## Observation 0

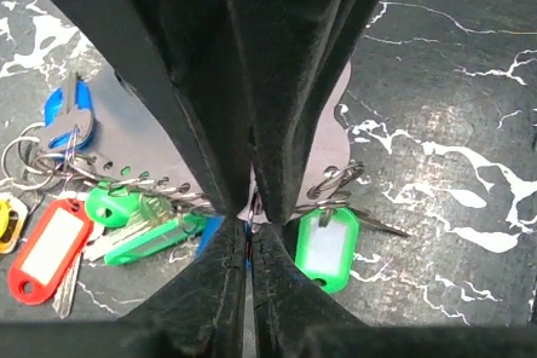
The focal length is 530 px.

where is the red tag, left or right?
left
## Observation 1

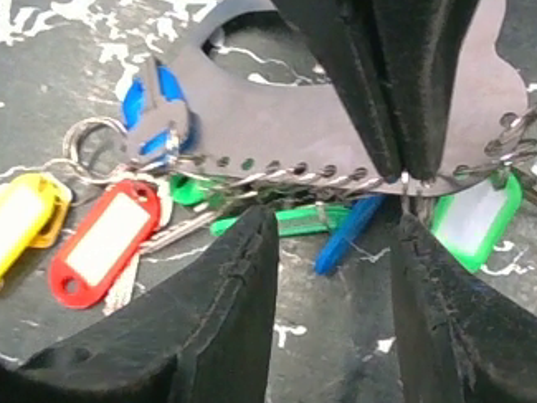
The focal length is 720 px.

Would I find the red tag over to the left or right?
left
